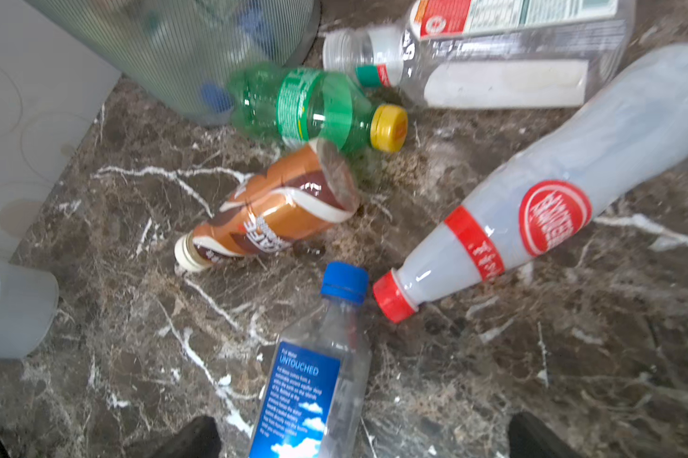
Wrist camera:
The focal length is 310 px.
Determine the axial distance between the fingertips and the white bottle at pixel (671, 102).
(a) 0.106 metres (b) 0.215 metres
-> a
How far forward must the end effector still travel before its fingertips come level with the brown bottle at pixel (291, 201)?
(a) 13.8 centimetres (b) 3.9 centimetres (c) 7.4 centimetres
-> a
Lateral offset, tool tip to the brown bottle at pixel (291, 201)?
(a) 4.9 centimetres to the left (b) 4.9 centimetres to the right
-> a
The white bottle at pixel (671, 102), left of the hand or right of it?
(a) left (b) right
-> b
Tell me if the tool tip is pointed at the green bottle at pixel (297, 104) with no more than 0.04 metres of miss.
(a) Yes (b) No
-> b
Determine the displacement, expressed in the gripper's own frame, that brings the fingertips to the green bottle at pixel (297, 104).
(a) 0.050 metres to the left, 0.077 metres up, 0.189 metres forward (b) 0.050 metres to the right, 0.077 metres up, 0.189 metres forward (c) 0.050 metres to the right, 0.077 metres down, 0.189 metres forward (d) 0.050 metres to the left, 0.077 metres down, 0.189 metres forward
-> a
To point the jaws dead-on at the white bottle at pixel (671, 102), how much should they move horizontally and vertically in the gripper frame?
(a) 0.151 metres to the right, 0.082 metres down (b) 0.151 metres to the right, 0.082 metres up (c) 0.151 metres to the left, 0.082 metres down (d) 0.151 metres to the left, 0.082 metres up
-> b
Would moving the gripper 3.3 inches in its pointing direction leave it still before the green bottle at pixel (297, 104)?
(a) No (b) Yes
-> b
